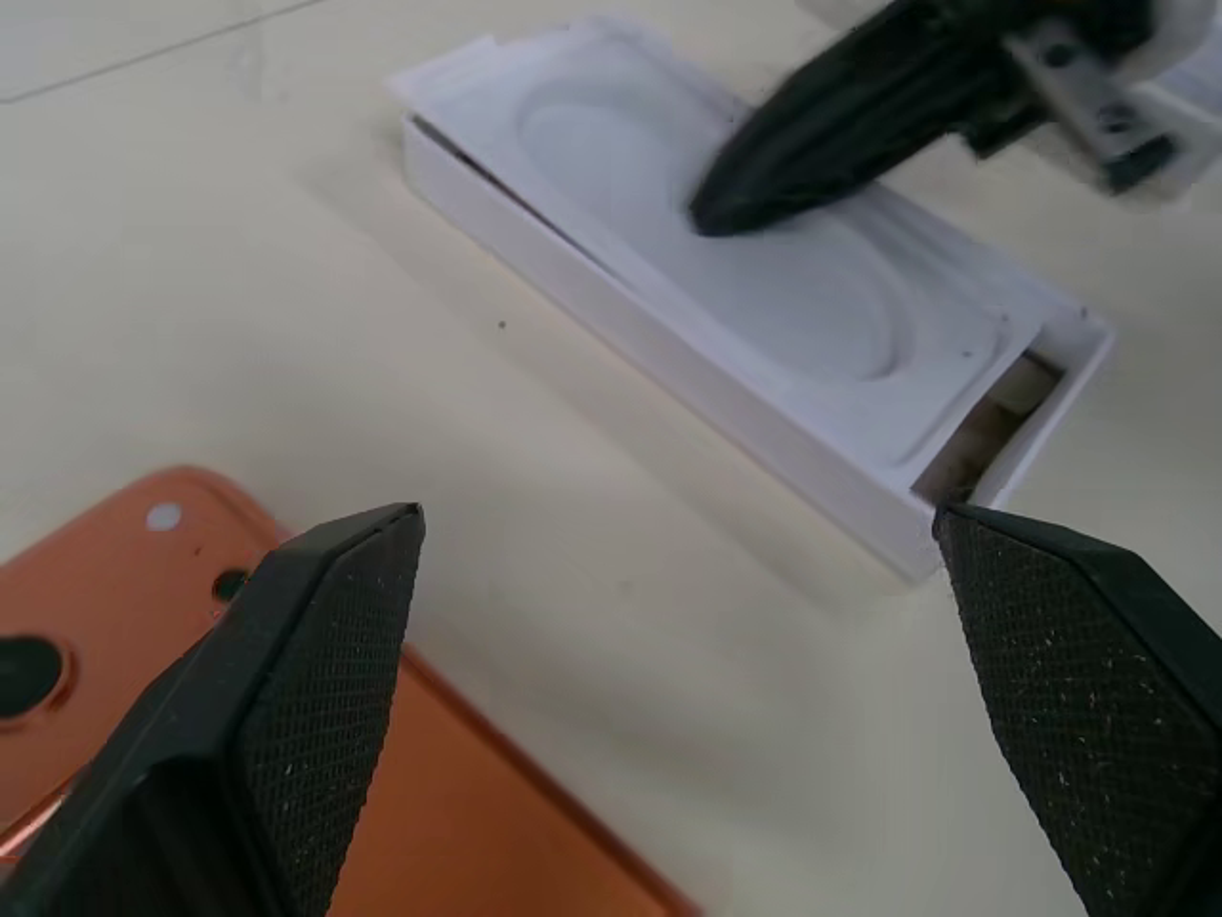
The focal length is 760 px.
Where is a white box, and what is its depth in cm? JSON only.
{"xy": [802, 449], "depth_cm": 17.5}
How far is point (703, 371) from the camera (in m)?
0.184
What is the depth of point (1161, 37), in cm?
16.5
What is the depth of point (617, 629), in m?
0.156
